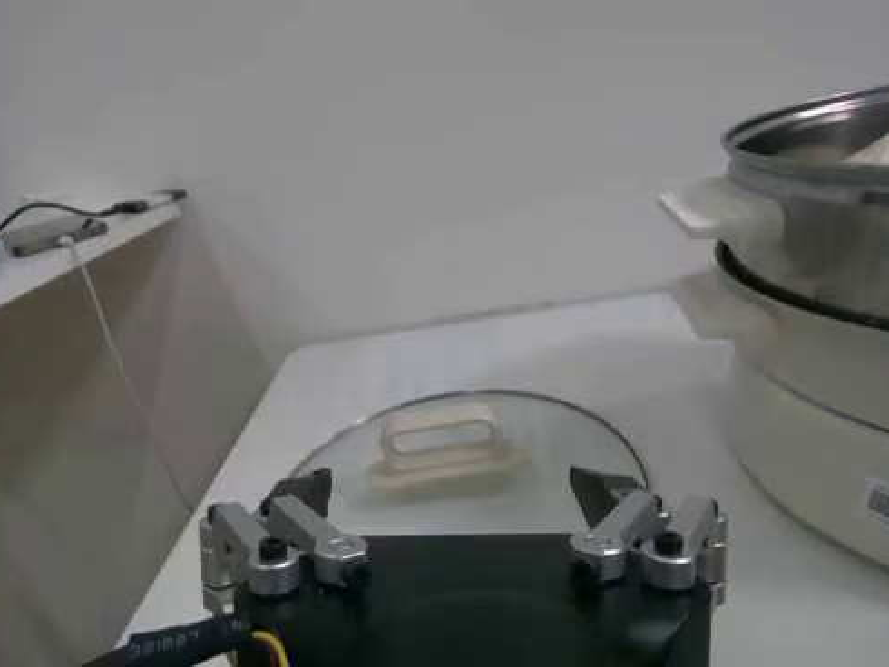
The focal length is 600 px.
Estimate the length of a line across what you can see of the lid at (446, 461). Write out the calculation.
Actual size: about 27.9 cm
Edges: (300, 464), (639, 459)
Apparent size = sqrt((639 - 300)^2 + (464 - 459)^2) = 339 px
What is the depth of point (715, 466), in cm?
42.4
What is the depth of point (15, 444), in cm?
89.1
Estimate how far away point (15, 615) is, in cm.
104.2
